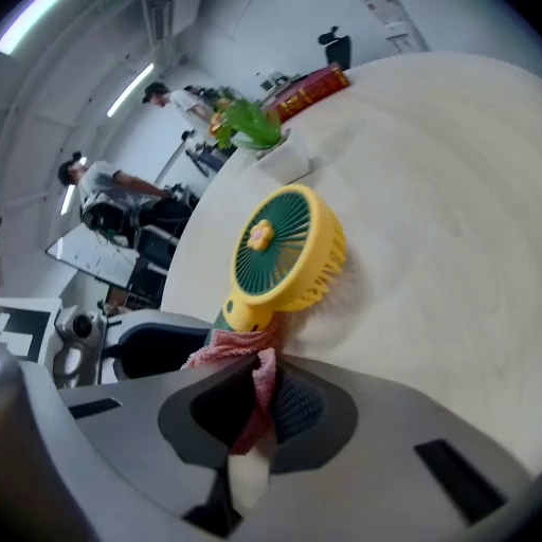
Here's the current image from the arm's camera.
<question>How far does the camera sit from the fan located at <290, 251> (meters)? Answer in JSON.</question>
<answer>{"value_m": 0.084}</answer>
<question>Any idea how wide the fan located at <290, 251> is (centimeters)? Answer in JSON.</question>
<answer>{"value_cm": 7.0}</answer>
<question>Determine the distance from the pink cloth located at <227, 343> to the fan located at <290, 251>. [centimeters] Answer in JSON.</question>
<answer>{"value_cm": 6.4}</answer>
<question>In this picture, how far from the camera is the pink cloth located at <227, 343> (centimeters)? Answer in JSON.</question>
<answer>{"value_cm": 8.9}</answer>
